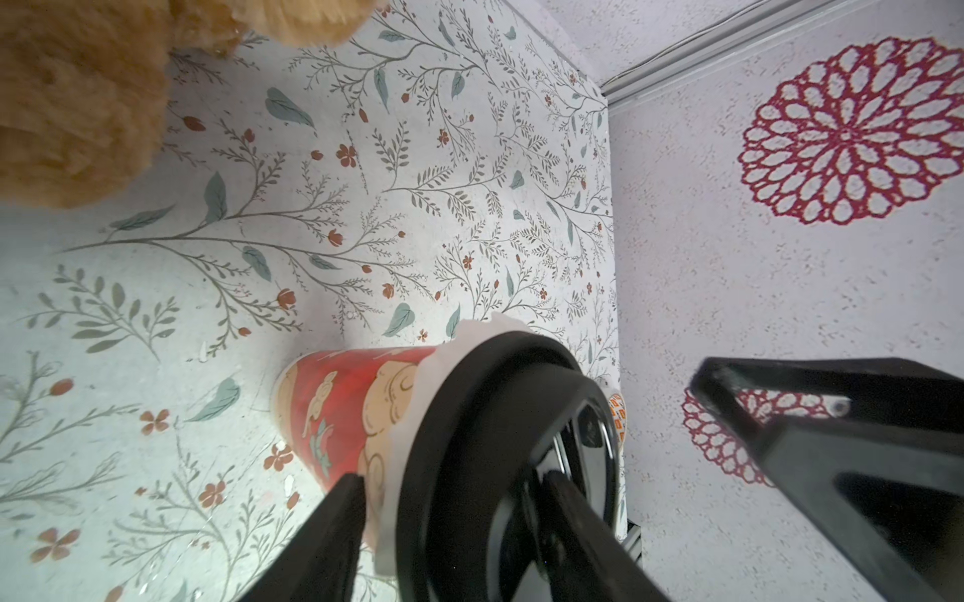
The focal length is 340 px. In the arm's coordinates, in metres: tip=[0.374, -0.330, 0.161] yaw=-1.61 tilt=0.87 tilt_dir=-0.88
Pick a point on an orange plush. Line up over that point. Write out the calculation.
Orange plush: pixel (82, 53)
Spot straight below the gripper: (458, 488)
Gap right in the image: about -0.089 m
Gap up in the image: about 0.131 m
Image right, in the arm's axes = (cos(yaw), sin(yaw)) = (cos(-1.61), sin(-1.61)) = (-0.039, -0.999)
Image up, in the arm's axes = (-sin(yaw), cos(yaw)) = (0.999, -0.039)
Move = gap right * image right + gap up * image up = -0.089 * (-0.039, -0.999) + 0.131 * (0.999, -0.039) = (0.134, 0.084) m
New position = tip + move = (0.374, -0.330) + (0.134, 0.084) = (0.508, -0.246) m
Distance to move = sqrt(0.134^2 + 0.084^2) = 0.158 m
Lined up before moving (within 0.02 m)? 0.158 >= 0.02, so no
